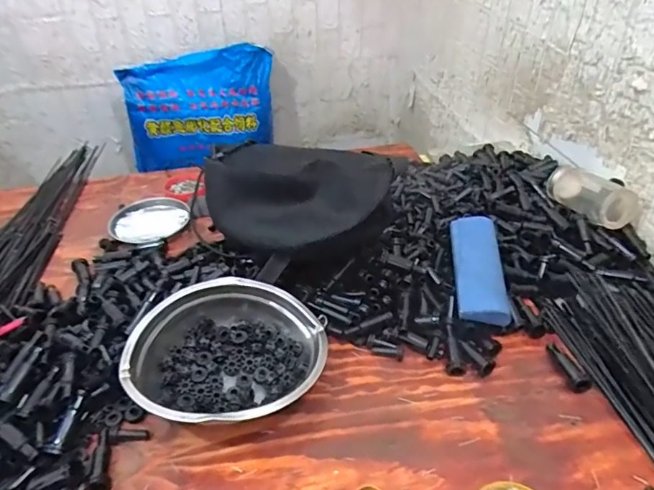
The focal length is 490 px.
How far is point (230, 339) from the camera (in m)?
0.510
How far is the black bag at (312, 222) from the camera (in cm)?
65.6
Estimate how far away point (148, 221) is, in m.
0.843
